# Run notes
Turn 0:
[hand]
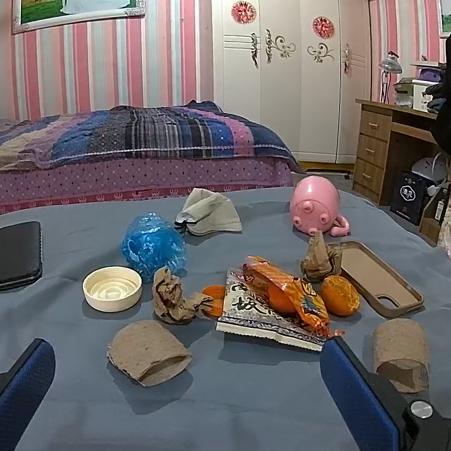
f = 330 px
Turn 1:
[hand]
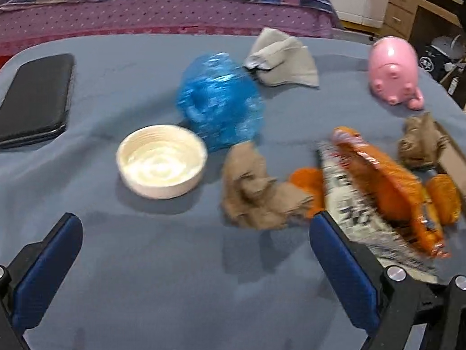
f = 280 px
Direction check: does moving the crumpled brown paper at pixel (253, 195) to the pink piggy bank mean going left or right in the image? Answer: right
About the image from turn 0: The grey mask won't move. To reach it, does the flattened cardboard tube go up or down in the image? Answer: up
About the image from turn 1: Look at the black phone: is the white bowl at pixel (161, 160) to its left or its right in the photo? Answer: right
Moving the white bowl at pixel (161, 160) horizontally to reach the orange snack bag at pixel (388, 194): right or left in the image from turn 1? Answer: right
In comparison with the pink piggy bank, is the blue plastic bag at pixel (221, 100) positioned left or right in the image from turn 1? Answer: left
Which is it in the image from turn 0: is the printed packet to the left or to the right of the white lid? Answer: right
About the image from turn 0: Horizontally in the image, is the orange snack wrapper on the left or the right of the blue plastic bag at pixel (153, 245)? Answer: right
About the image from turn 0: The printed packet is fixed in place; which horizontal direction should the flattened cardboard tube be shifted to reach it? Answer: right
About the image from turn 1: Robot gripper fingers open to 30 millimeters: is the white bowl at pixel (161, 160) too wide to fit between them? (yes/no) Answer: Yes.
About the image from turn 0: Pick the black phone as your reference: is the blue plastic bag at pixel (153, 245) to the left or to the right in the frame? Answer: right
